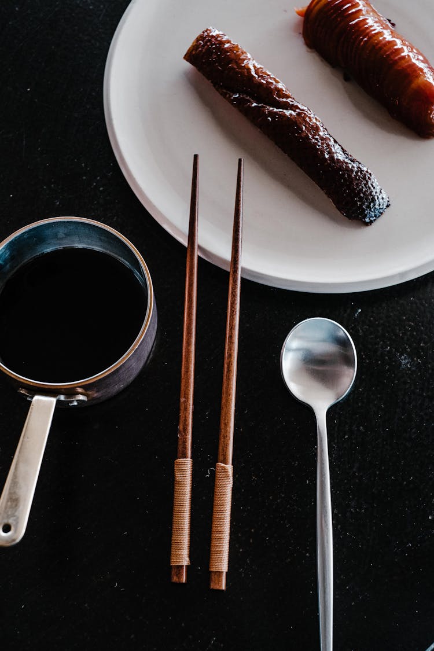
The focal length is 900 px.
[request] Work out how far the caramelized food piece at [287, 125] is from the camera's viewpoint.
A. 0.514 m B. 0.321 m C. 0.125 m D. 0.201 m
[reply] A.
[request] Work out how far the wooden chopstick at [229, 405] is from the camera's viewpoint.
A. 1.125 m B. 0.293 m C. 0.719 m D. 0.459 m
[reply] D.
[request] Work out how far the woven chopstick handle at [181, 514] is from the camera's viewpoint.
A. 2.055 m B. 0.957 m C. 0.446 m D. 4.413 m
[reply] C.
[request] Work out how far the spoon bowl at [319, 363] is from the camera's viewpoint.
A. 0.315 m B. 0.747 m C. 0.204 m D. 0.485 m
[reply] D.
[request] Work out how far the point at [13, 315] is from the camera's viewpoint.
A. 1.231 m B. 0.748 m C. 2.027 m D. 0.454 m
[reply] D.
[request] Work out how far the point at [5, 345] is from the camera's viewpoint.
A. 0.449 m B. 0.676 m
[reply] A.
